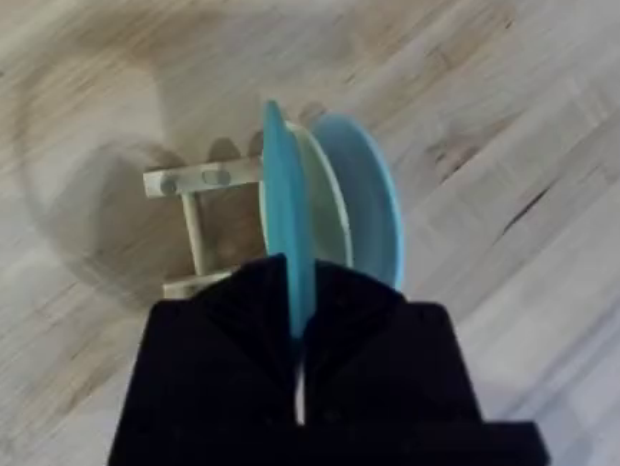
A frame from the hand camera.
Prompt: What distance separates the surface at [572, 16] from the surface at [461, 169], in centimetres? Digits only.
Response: 13.8

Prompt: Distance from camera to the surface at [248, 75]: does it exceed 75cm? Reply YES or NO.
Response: NO

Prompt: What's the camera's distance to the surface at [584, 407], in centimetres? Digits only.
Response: 42.5

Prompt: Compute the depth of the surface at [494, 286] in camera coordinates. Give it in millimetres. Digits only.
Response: 390

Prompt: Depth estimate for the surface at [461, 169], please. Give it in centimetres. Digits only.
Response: 37.3

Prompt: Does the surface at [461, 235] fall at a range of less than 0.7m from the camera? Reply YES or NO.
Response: YES

